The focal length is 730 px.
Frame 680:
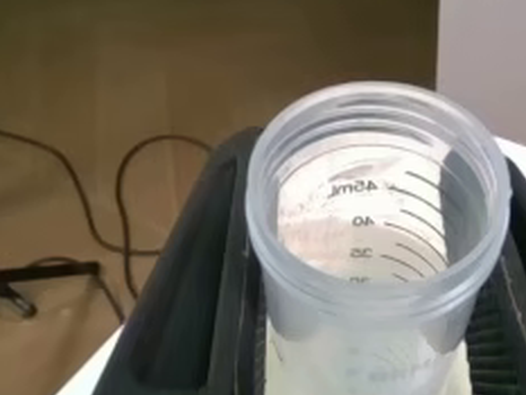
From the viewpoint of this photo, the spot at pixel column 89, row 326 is 1.20 metres away.
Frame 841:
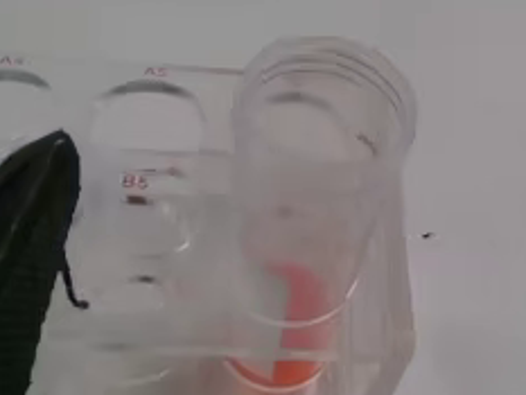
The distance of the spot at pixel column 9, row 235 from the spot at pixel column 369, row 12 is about 0.24 metres.
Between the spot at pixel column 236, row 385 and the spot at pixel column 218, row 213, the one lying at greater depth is the spot at pixel column 236, row 385.
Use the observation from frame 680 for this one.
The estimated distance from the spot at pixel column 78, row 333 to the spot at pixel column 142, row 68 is 0.71 metres.
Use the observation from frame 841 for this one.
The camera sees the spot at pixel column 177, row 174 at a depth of 0.18 metres.
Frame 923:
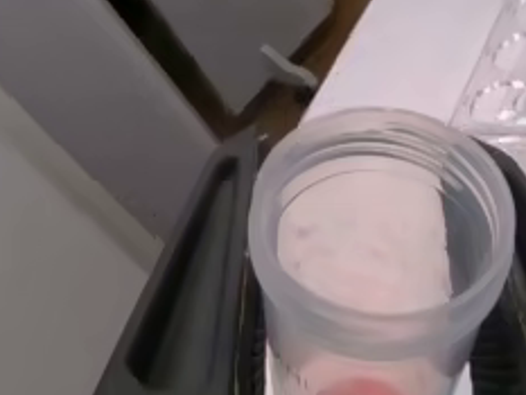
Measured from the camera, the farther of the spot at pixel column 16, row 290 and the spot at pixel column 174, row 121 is the spot at pixel column 174, row 121.
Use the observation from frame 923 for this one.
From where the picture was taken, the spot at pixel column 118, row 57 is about 1.11 metres away.
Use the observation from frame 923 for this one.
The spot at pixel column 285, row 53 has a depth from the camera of 1.82 metres.
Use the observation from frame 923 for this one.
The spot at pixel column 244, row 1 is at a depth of 1.71 metres.
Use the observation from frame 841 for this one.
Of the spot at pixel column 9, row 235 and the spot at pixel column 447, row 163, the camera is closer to the spot at pixel column 9, row 235.
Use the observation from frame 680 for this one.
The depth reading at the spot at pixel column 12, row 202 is 1.45 metres.
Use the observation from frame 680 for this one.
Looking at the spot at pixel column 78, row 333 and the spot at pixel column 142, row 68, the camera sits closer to the spot at pixel column 78, row 333.
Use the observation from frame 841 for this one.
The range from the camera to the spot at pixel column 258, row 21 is 0.30 metres.
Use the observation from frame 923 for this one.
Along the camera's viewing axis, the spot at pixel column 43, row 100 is 1.11 metres out.
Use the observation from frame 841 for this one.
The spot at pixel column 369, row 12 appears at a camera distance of 0.31 metres.
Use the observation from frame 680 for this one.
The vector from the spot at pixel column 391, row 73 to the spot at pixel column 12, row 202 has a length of 0.82 metres.
